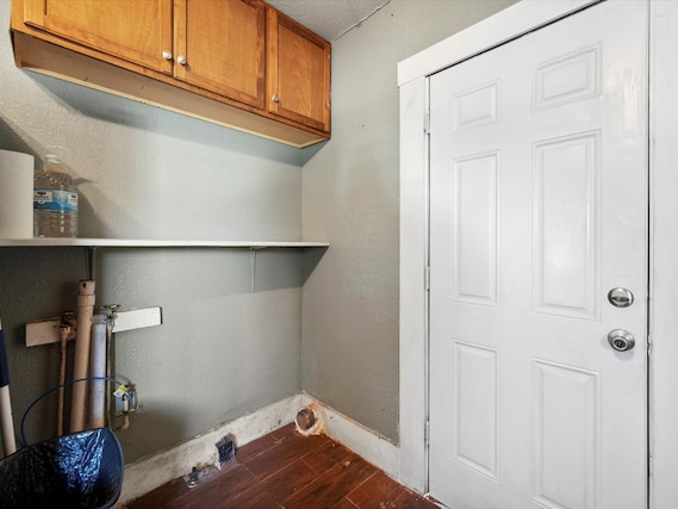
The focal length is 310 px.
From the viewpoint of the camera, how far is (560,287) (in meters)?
1.07

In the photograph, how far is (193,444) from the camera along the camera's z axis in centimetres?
160

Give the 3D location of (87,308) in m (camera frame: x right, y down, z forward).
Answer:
(-0.98, 0.21, 1.23)

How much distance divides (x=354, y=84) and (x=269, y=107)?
0.52 metres

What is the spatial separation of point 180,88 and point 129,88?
236 mm

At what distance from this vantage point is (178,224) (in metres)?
1.56

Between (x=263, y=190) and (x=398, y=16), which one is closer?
(x=398, y=16)

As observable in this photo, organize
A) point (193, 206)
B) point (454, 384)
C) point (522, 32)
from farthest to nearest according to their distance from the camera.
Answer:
1. point (193, 206)
2. point (454, 384)
3. point (522, 32)

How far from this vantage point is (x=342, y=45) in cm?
178

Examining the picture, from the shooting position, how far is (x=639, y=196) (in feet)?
2.97

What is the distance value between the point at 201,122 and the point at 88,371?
125 centimetres

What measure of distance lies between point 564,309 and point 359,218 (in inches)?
40.1

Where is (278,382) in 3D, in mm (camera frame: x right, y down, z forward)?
(-383, 809, 1967)

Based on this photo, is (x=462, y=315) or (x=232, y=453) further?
(x=232, y=453)

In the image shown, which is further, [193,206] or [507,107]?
[193,206]

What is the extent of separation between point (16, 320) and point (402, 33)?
205cm

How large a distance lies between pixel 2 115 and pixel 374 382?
193cm

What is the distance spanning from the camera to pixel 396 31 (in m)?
1.53

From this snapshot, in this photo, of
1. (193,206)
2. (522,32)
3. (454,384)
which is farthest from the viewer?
(193,206)

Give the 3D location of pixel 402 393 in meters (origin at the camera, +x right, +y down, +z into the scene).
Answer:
(0.31, 0.68, 1.51)

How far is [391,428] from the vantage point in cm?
158

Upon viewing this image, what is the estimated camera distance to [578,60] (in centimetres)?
101

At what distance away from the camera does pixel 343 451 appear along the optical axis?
1.75m
